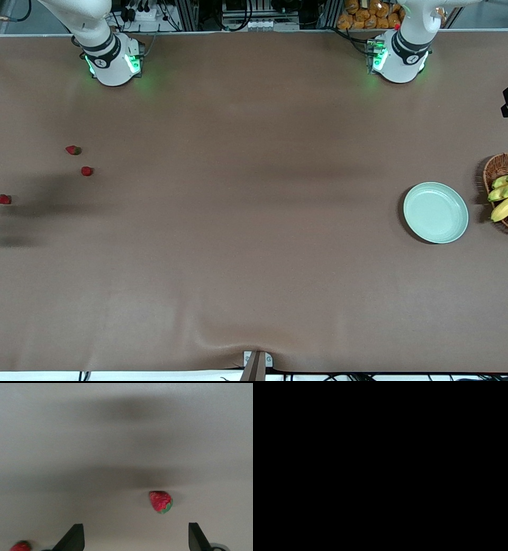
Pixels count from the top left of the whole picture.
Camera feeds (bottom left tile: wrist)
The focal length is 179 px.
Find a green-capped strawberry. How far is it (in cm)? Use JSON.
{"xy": [160, 501], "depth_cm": 27.5}
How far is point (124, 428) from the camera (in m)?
0.252
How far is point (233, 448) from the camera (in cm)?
25.8
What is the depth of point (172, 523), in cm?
31.3
